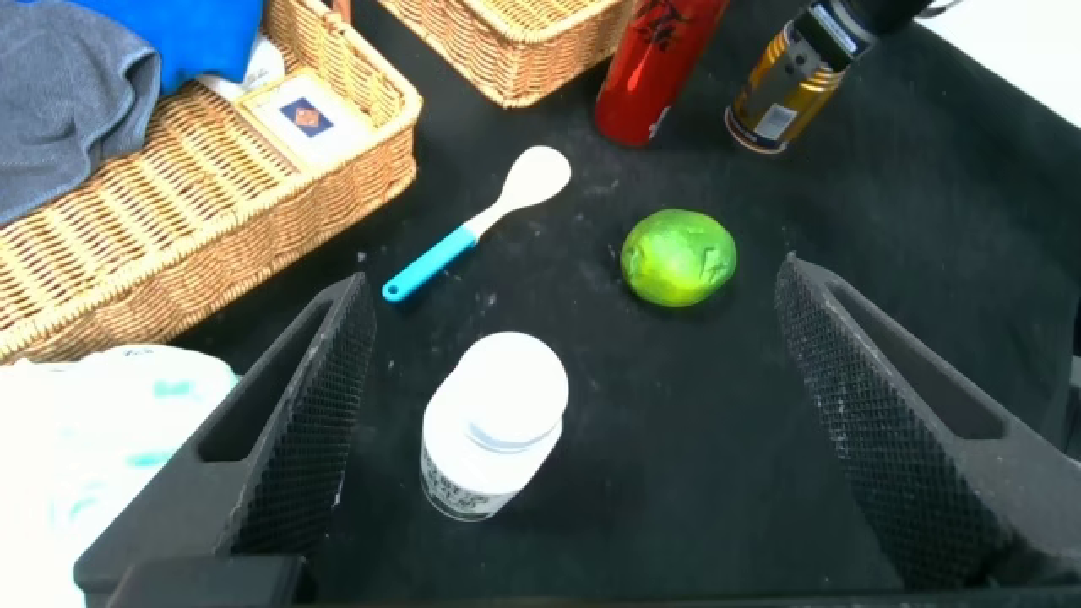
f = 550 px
If the image were spun half a turn in its own plane, would the white bottle near (490, 421) lie to the right or left of the lime?
(a) left
(b) right
-> b
If the screen darkens row by row starting at the top, which of the white bottle near (490, 421) or the lime goes dark first?
(a) the white bottle
(b) the lime
-> b
Name the side of the lime where the white bottle near (490, 421) is, right or left.
(a) left
(b) right
-> a
Would `dist(the white bottle near (490, 421)) < dist(the lime)` evaluate to true, with dist measured from the camera?
(a) no
(b) yes
-> b
Zoomed in at the bottom of this image and scrolling up, which of the white bottle near (490, 421) or the lime comes into view first?
(a) the white bottle
(b) the lime
-> a
Switching sharp focus from the white bottle near (490, 421) to the lime, should the focus distance move farther or nearer?
(a) farther
(b) nearer
-> a
